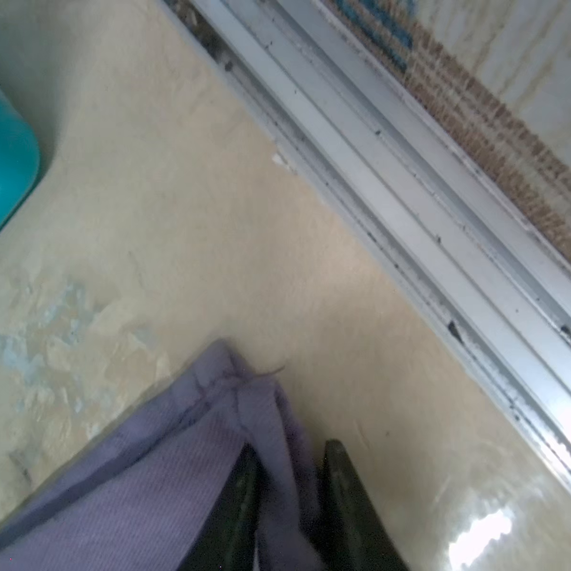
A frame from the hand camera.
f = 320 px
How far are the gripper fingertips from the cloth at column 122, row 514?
approximately 55 mm
